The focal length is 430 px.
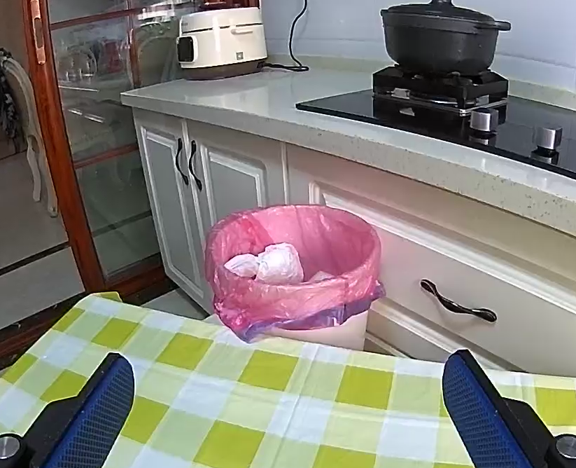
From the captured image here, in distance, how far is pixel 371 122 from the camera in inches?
25.80

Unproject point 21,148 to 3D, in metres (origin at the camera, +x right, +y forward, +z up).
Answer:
(-1.787, 2.464, 0.582)

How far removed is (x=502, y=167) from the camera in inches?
18.51

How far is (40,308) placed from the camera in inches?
63.07

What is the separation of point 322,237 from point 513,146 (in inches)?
13.32

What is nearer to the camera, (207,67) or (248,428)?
(248,428)

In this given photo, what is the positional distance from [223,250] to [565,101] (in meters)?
0.820

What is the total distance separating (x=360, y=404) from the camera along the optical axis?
1.407 ft

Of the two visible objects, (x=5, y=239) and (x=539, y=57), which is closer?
(x=539, y=57)

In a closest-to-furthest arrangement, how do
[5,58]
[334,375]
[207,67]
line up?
1. [334,375]
2. [207,67]
3. [5,58]

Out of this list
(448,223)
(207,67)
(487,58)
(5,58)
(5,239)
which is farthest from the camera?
(5,239)

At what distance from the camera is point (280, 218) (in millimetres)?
712

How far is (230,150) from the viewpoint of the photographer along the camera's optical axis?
923 millimetres

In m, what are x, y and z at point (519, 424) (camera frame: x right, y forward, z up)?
(0.053, 0.082, -0.043)

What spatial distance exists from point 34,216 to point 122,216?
1.359 meters

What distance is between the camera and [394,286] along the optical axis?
679mm

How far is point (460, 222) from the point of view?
1.763 feet

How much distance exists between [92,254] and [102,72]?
0.668m

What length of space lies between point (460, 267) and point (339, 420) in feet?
0.916

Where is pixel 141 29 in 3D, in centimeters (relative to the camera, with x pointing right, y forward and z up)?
(-53.5, 138.9, 74.7)

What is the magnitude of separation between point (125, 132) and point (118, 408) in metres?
1.556

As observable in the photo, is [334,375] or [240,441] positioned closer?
[240,441]

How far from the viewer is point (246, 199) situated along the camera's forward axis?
942 mm
